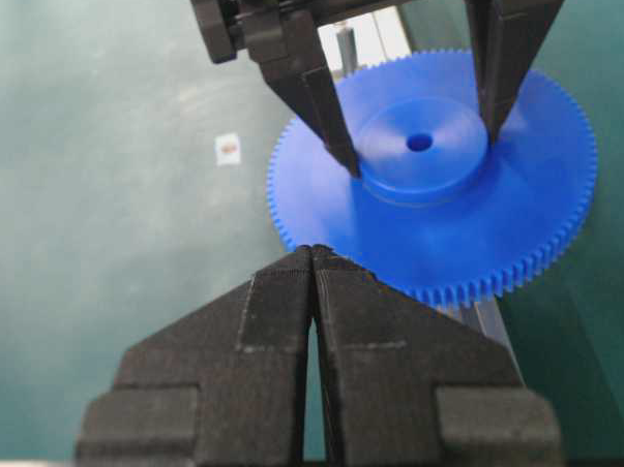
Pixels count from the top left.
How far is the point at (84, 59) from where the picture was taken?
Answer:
566 mm.
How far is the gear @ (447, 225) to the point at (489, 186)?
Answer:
23 mm.
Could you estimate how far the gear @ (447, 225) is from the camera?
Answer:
257 mm.
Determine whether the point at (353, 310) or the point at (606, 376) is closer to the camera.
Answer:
The point at (353, 310).
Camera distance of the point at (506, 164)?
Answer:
263 mm.
